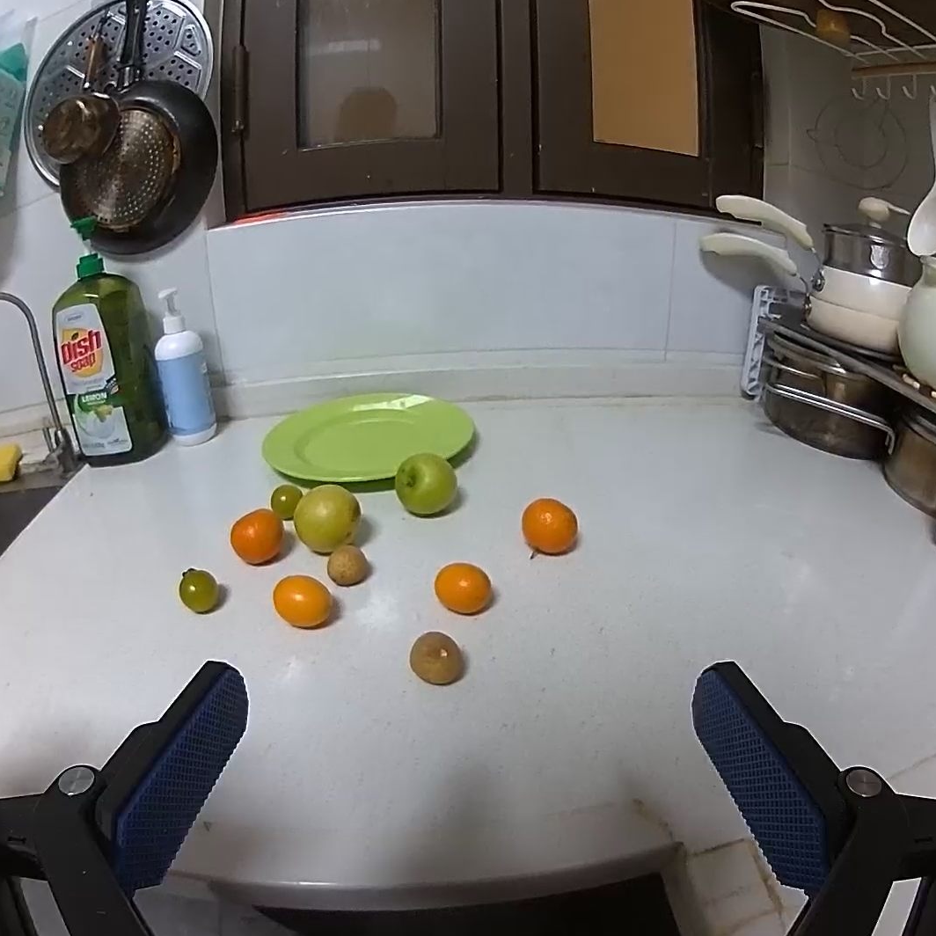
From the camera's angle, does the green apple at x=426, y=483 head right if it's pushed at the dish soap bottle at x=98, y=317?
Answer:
no
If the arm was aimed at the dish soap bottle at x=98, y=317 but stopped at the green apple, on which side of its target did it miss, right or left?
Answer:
right
